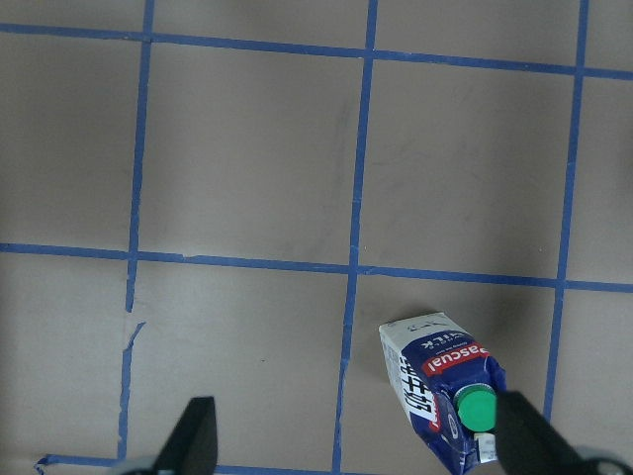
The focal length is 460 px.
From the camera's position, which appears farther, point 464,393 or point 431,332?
point 431,332

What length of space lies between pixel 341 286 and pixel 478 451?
0.23 meters

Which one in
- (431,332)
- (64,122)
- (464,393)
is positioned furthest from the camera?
(64,122)

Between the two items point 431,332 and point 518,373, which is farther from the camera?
point 518,373

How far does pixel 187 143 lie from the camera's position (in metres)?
0.50

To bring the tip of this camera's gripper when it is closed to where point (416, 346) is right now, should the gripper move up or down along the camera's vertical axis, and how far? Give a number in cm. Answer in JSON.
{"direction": "down", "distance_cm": 3.7}

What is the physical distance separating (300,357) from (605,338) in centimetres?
35.3

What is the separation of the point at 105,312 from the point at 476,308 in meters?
0.42

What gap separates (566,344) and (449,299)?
147mm

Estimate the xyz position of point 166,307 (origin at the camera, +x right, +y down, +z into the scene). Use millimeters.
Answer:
(-174, 81, 511)

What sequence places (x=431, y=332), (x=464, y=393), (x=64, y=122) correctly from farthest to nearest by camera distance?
(x=64, y=122) → (x=431, y=332) → (x=464, y=393)

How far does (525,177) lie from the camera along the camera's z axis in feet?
1.68

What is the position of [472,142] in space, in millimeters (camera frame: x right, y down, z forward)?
(167, -102, 510)

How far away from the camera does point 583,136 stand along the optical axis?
1.680 feet

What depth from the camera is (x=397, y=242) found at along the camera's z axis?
20.25 inches

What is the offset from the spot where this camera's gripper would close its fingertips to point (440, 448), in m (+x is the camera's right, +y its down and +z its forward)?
(0.081, 0.106, 0.195)

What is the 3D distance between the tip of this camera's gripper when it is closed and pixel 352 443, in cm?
40.8

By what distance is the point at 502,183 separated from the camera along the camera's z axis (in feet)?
1.68

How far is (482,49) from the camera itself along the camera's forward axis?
504 millimetres

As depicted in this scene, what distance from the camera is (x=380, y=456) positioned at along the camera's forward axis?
1.728 feet

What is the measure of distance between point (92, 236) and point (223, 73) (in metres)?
0.23

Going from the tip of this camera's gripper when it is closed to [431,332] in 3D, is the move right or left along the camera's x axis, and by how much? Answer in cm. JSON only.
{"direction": "right", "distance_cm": 8.9}

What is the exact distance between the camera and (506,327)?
522 millimetres

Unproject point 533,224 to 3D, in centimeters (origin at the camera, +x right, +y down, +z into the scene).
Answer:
(23.9, -1.2, 51.7)

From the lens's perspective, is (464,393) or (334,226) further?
(334,226)

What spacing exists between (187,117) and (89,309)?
0.787 ft

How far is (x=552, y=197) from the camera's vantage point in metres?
0.52
